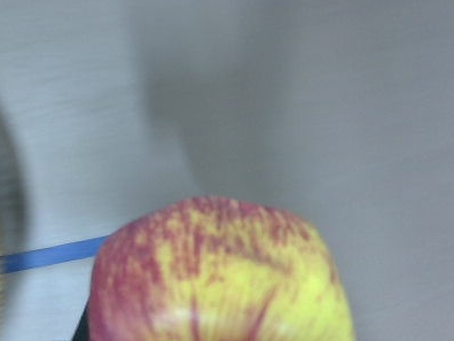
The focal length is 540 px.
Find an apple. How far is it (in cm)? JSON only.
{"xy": [220, 317], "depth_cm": 10.5}
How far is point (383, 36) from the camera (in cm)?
26.8
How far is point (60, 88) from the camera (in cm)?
27.5
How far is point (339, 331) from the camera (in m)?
0.11
